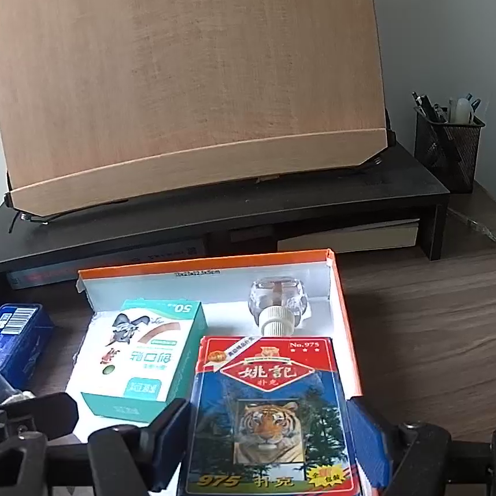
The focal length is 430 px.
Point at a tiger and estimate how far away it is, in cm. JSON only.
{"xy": [267, 437], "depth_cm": 12.9}
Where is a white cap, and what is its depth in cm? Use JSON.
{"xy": [277, 322], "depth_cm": 33.1}
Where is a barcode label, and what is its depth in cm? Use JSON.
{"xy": [20, 317], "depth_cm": 36.0}
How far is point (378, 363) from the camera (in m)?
0.327
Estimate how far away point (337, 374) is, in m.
0.156
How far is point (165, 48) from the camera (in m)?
0.347
